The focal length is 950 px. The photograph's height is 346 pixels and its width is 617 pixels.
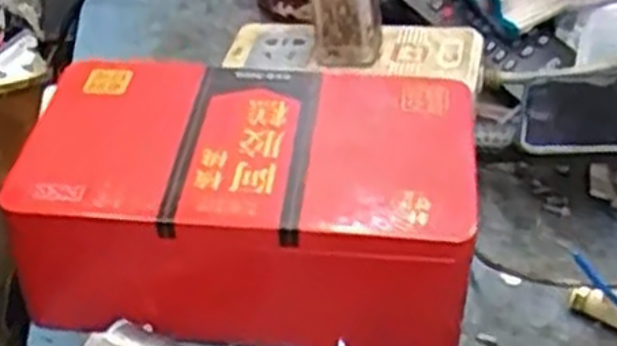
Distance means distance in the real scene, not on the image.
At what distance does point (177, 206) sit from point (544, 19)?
306 millimetres

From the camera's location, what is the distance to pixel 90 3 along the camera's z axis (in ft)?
2.254

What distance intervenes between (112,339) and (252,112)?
126 mm

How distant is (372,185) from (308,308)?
2.36 inches

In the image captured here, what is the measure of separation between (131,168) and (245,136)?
0.054 meters

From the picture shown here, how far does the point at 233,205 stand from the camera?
15.69 inches

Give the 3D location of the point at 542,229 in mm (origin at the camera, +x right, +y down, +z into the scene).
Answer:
(124, 30, 511)

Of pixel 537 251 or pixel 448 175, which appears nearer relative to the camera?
pixel 448 175

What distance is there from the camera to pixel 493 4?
58.3 centimetres

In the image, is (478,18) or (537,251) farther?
(478,18)

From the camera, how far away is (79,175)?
419 millimetres

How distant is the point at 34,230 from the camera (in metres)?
0.407

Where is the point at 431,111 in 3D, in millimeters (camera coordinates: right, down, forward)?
(58, -29, 459)

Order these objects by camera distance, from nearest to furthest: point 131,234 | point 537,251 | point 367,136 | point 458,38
point 131,234
point 367,136
point 537,251
point 458,38

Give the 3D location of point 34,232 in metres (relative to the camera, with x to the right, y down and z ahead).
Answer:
(-0.119, 0.026, 0.407)

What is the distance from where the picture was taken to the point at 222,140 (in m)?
0.435

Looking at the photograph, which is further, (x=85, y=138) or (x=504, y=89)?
(x=504, y=89)

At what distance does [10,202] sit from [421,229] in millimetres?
174

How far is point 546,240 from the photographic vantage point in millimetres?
503

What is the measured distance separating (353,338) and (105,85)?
0.175m

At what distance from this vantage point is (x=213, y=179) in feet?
1.353

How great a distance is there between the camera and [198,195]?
40.3 centimetres

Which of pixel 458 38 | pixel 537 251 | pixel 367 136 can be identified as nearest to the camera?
pixel 367 136
